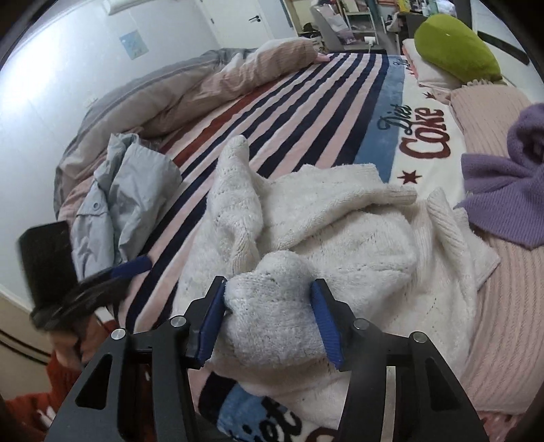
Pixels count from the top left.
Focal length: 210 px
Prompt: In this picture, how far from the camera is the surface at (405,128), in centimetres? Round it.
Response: The surface at (405,128) sits about 33 centimetres away.

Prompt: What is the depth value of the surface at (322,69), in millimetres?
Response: Close to 669 millimetres.

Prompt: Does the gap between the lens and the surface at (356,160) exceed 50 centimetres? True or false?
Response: False

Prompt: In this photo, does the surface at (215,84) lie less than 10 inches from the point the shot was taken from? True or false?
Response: False

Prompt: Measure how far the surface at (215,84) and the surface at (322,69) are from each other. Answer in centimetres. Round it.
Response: Just about 45 centimetres.

